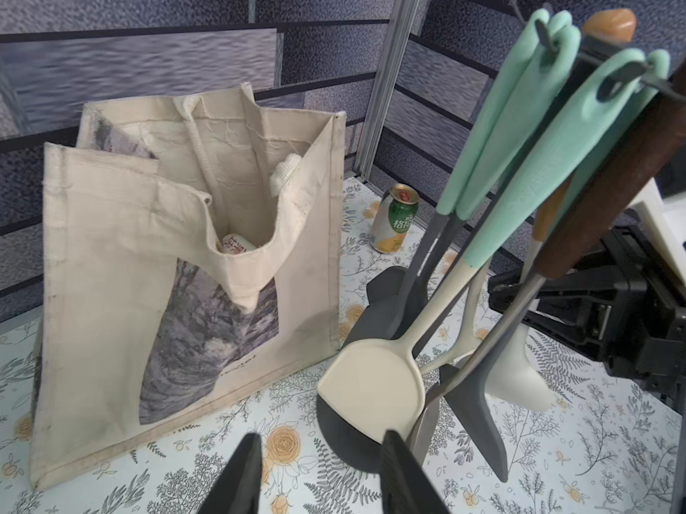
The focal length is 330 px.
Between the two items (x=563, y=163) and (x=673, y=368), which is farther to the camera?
(x=673, y=368)

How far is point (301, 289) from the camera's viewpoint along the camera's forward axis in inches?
14.98

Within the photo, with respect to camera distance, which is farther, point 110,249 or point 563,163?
point 110,249

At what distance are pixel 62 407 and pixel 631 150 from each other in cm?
43.6

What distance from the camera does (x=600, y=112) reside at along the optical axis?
144 mm

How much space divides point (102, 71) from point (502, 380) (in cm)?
51.4

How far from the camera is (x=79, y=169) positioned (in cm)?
21.5

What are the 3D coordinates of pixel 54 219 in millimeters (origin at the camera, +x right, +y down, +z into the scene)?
(-203, -24, 217)

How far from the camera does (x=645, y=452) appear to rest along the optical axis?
0.497 m

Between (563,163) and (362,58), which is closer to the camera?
(563,163)

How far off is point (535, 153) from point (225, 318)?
0.684 feet

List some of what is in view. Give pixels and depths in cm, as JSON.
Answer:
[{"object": "kitchen utensil rack", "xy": [344, 451], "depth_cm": 39.6}]

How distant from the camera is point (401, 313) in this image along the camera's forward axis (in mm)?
298

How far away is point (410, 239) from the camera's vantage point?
0.709 meters

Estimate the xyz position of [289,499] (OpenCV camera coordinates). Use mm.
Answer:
(-59, 245, 352)

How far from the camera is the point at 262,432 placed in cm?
38.8

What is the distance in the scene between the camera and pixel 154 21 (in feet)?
1.216

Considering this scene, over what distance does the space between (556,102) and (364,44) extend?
1.932 feet
